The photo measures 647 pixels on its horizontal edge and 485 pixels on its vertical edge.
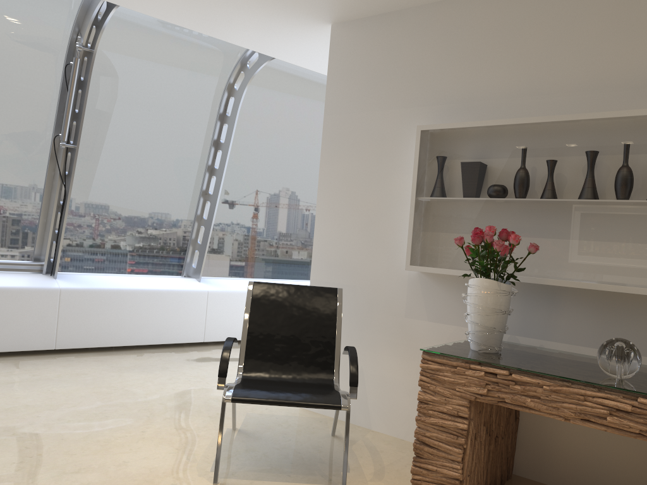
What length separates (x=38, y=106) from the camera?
512 centimetres

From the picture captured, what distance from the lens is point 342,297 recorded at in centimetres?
403

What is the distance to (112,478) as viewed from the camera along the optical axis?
9.03 feet

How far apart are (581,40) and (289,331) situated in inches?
94.9

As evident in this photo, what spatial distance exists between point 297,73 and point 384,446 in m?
4.29

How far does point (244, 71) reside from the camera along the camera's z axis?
591cm

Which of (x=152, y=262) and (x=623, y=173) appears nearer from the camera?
(x=623, y=173)

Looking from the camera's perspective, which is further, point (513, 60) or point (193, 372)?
point (193, 372)

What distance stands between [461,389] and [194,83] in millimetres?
4484

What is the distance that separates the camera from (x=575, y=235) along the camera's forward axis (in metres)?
2.95

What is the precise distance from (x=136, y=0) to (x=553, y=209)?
3.24 meters

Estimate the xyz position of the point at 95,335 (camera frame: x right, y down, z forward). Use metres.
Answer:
(-2.23, 0.91, 5.47)

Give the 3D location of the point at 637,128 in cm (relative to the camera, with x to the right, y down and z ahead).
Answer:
(157, -57, 280)

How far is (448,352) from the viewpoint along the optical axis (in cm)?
276

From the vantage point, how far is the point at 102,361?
203 inches

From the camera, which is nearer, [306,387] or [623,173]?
[623,173]

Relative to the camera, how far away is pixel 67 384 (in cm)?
432

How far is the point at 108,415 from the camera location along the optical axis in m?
3.68

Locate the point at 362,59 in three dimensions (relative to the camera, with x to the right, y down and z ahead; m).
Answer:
(0.28, -1.33, 4.05)

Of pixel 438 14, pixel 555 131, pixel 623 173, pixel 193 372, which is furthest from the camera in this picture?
pixel 193 372

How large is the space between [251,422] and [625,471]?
222cm

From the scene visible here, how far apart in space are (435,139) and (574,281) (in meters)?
1.17

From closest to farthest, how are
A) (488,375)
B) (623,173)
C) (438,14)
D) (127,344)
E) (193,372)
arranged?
(488,375), (623,173), (438,14), (193,372), (127,344)
